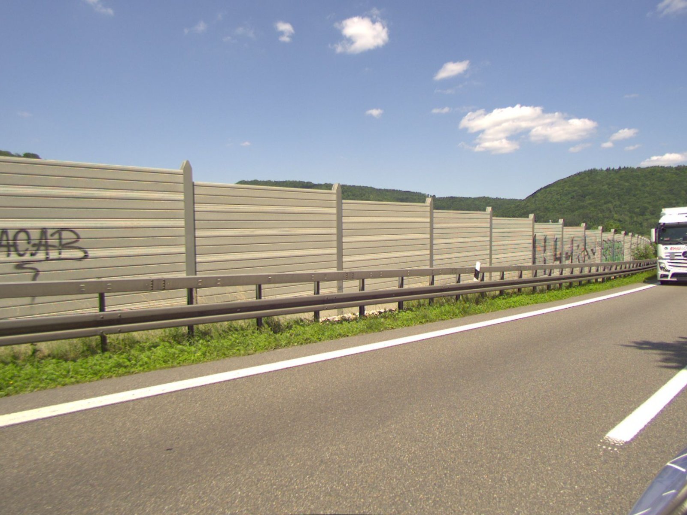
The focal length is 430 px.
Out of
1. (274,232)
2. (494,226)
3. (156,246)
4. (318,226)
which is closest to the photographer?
(156,246)

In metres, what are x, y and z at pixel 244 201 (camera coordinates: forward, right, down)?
(9.20, -2.16, -1.16)

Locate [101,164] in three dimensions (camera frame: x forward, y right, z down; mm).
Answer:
(7361, -4217, -1559)

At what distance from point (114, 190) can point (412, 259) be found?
8.50 m

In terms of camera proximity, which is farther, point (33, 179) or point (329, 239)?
point (329, 239)

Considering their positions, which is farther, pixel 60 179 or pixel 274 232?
pixel 274 232

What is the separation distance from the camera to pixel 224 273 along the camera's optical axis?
24.1 feet

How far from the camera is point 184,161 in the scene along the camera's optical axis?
8352mm

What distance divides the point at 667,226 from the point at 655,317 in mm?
17174

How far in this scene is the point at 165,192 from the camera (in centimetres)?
810

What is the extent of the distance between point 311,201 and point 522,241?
38.3ft

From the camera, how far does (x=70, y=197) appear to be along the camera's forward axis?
7.08 meters

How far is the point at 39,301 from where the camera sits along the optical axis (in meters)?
6.86

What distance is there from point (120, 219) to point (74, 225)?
73 cm

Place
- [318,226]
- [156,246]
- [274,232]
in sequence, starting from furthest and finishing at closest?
[318,226], [274,232], [156,246]

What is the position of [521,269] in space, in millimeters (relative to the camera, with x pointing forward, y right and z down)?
(15166, 6282, 403)

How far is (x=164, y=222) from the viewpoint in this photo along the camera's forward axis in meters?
8.14

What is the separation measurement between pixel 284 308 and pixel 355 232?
4.26 meters

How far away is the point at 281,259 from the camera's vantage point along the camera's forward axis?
9938 millimetres

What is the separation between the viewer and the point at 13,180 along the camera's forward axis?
21.5 ft

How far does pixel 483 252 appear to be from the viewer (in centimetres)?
1618

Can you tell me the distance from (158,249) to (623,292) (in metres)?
17.2

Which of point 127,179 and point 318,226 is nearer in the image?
point 127,179
